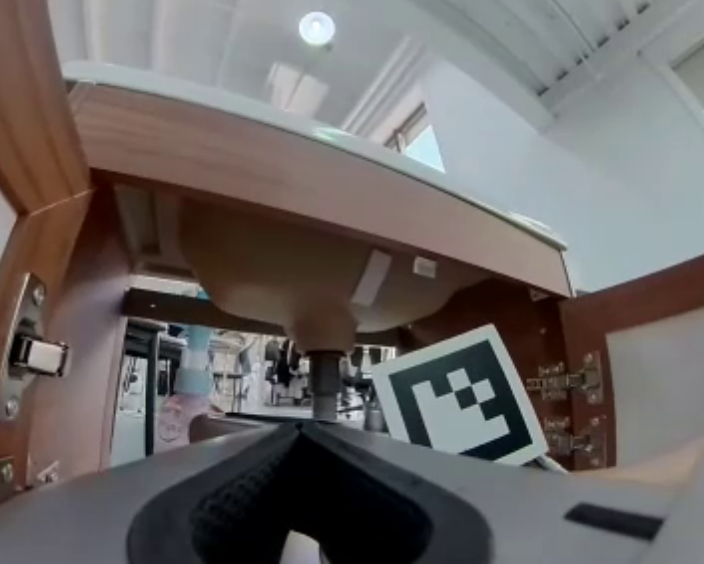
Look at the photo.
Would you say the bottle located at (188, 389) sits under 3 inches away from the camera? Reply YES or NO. NO
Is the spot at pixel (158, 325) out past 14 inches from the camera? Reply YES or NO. YES
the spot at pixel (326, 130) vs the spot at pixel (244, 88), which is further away The spot at pixel (244, 88)
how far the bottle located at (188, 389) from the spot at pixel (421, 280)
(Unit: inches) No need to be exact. About 10 inches
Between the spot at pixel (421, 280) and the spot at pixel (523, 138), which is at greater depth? The spot at pixel (523, 138)
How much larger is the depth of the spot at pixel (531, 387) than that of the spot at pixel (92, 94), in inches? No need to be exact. About 11 inches
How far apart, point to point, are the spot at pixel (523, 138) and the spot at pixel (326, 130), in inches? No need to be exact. About 123 inches
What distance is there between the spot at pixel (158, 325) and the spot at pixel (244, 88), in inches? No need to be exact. About 239 inches
